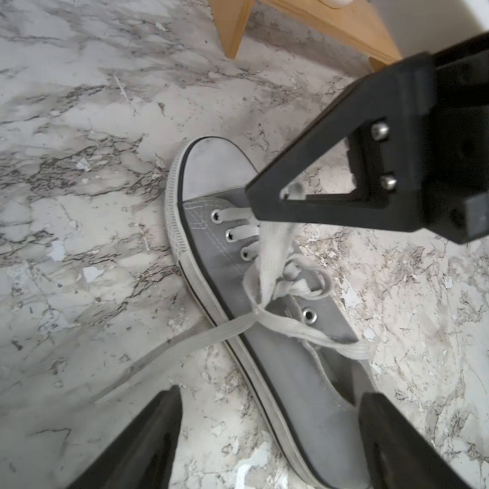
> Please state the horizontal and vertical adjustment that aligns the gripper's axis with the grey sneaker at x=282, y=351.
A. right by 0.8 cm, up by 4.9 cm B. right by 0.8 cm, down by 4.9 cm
B. right by 0.8 cm, down by 4.9 cm
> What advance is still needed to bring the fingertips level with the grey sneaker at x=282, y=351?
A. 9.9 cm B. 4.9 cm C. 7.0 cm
C. 7.0 cm
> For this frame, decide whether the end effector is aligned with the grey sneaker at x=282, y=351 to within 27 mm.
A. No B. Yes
A. No
